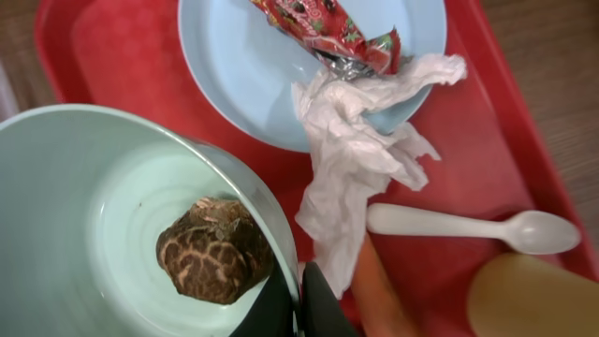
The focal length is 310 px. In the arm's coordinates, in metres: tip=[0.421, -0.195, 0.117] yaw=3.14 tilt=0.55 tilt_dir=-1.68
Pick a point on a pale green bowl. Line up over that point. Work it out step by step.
Pale green bowl: pixel (105, 176)
Spot straight below the gripper: (287, 231)
Offset right in the image ≈ -0.076 m
Offset up in the image ≈ 0.033 m
Image right, in the arm's axes = (cos(yaw), sin(yaw)) = (cos(3.14), sin(3.14)) = (-1.000, 0.002)
Image up, in the arm's axes = (-sin(yaw), cos(yaw)) = (-0.002, -1.000)
Move = offset right × image right + offset up × image up = -0.076 × (-1.000, 0.002) + 0.033 × (-0.002, -1.000) = (0.076, -0.033) m
Target = tip + move = (0.421, -0.195) + (0.076, -0.033) = (0.497, -0.228) m
Distance to move = √(0.076² + (-0.033)²) = 0.083 m
Lined up before moving (within 0.02 m)? 0.083 ≥ 0.02, so no
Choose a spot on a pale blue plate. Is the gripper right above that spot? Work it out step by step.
Pale blue plate: pixel (246, 61)
Spot straight below the gripper: (287, 231)
Offset right in the image ≈ -0.031 m
Offset up in the image ≈ 0.121 m
Image right, in the arm's axes = (cos(yaw), sin(yaw)) = (cos(3.14), sin(3.14)) = (-1.000, 0.002)
Image up, in the arm's axes = (-sin(yaw), cos(yaw)) = (-0.002, -1.000)
Move = offset right × image right + offset up × image up = -0.031 × (-1.000, 0.002) + 0.121 × (-0.002, -1.000) = (0.031, -0.121) m
Target = tip + move = (0.421, -0.195) + (0.031, -0.121) = (0.452, -0.316) m
Distance to move = √(0.031² + (-0.121)²) = 0.125 m
Lined up (within 0.02 m)? 0.125 ≥ 0.02, so no
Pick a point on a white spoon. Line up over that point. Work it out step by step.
White spoon: pixel (537, 233)
Spot straight below the gripper: (287, 231)
Offset right in the image ≈ 0.184 m
Offset up in the image ≈ -0.001 m
Image right, in the arm's axes = (cos(yaw), sin(yaw)) = (cos(3.14), sin(3.14)) = (-1.000, 0.002)
Image up, in the arm's axes = (-sin(yaw), cos(yaw)) = (-0.002, -1.000)
Move = offset right × image right + offset up × image up = 0.184 × (-1.000, 0.002) + (-0.001) × (-0.002, -1.000) = (-0.184, 0.001) m
Target = tip + move = (0.421, -0.195) + (-0.184, 0.001) = (0.237, -0.194) m
Distance to move = √((-0.184)² + 0.001²) = 0.184 m
Lined up before moving (within 0.02 m)? 0.184 ≥ 0.02, so no
